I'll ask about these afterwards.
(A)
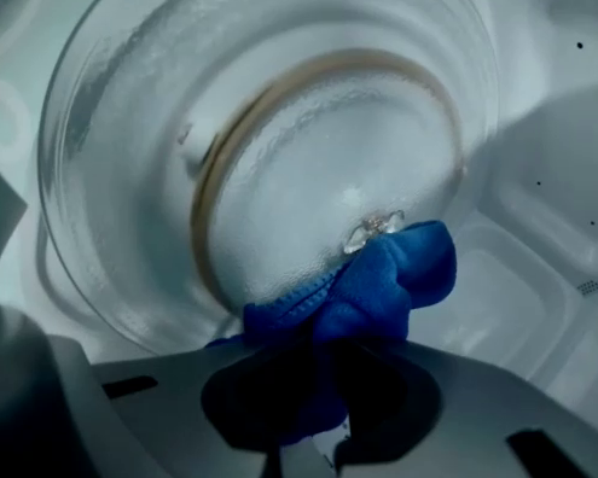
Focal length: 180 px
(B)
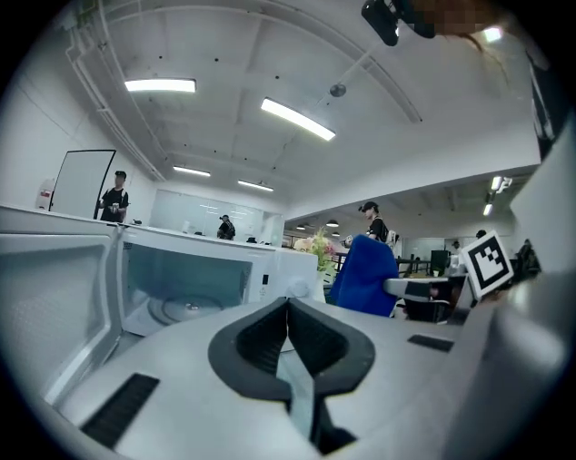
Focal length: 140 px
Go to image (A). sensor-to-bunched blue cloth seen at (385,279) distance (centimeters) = 8.8
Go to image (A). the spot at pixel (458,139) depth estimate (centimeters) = 8.1
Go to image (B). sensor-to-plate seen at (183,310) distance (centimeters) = 29.0
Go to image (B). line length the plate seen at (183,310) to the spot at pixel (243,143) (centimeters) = 431.0
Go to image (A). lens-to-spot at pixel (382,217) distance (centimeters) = 9.5
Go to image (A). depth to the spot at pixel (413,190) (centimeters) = 9.3
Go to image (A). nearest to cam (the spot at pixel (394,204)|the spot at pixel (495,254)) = spot at pixel (394,204)
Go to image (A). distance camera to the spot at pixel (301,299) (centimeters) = 9.9
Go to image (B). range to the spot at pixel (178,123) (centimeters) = 248.2
